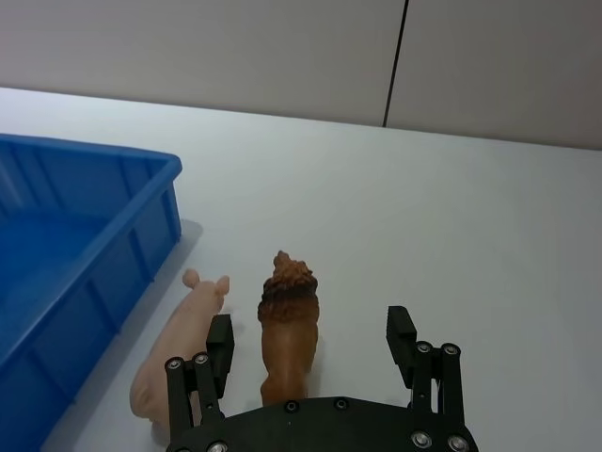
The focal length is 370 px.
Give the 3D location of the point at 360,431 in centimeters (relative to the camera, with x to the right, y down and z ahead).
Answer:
(1.7, 5.8, 10.4)

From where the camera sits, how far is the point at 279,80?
1.681ft

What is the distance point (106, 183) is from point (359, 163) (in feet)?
0.89

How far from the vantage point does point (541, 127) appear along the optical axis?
19.03 inches

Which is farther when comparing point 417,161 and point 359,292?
point 417,161

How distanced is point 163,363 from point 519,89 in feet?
1.66

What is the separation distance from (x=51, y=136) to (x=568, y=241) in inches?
23.26

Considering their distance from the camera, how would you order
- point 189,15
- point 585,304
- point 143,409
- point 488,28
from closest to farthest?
point 143,409 → point 585,304 → point 488,28 → point 189,15

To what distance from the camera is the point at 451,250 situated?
32.8 centimetres

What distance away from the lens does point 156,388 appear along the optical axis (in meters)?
0.17

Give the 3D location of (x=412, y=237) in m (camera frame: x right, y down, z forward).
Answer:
(0.104, 0.010, 0.339)

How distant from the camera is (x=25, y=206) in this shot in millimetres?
337

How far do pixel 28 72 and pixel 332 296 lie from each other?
1.971 feet

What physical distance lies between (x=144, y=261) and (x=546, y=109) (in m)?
0.50

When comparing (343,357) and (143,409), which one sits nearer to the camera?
(143,409)

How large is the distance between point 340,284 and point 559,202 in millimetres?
270

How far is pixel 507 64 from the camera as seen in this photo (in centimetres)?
44.7

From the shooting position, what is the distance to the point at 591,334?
0.26m

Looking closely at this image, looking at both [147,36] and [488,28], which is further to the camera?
[147,36]

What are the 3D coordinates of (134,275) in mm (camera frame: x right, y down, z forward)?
(-115, 34, 258)

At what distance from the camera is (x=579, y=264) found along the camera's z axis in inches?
12.52

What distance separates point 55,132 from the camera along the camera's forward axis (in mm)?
474

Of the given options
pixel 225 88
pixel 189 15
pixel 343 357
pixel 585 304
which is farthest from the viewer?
pixel 225 88
